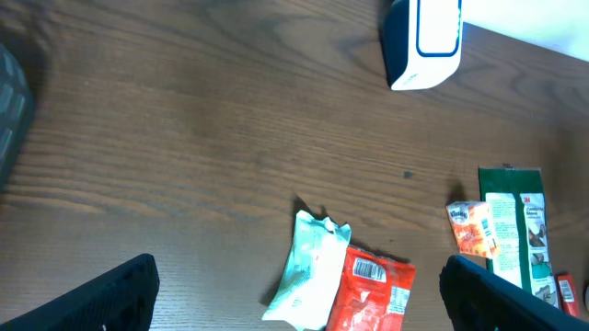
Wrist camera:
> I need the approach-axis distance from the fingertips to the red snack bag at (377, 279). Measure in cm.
19.5 centimetres more.
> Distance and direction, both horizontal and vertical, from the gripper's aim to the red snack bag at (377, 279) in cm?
Approximately 9.9 centimetres to the right and 21.2 centimetres down.
